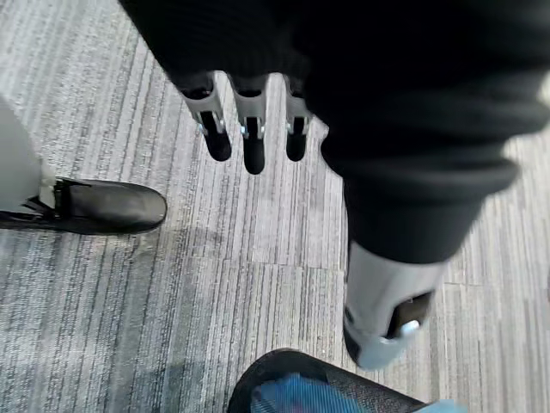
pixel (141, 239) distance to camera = 0.355 m.
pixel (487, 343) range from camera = 0.701 m.
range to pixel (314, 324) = 0.446 m.
